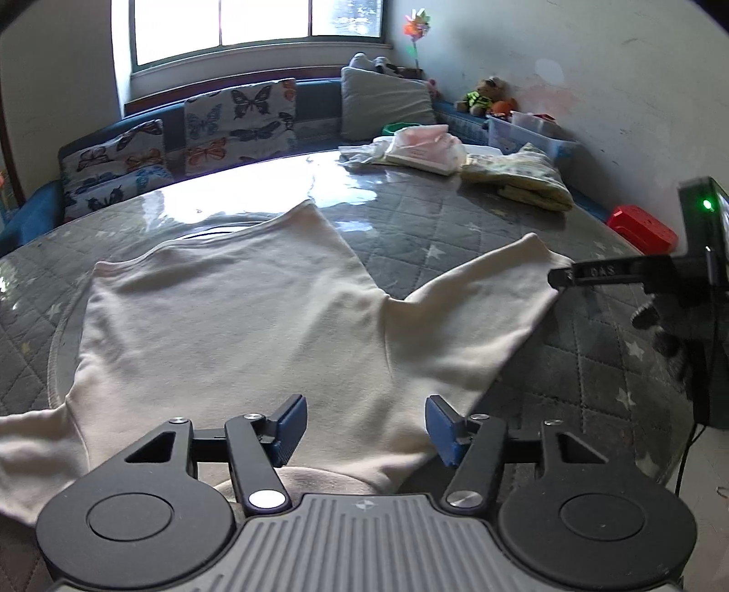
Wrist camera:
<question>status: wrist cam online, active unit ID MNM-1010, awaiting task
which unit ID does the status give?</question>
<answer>The status gives unit ID MNM-1010.</answer>
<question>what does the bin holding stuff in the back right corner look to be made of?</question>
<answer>It looks like clear plastic.</answer>
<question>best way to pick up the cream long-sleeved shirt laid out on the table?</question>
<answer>Pinch the fabric edge gently.</answer>
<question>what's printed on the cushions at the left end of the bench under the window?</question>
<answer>They have a butterfly print.</answer>
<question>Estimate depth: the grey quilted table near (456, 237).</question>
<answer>14.7 inches.</answer>
